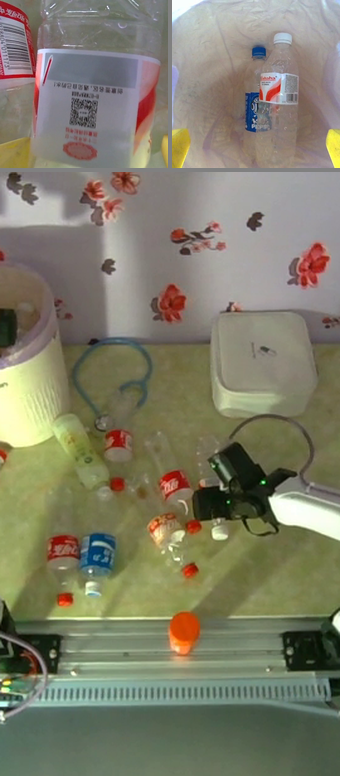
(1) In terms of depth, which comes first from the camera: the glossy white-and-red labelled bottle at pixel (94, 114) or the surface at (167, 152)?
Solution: glossy white-and-red labelled bottle at pixel (94, 114)
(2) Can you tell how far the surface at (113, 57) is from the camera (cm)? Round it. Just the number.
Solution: 6
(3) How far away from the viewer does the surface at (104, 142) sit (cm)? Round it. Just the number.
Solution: 6
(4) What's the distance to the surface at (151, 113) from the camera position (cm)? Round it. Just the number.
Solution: 7
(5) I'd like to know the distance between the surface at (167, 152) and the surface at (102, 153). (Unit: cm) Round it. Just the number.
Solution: 4
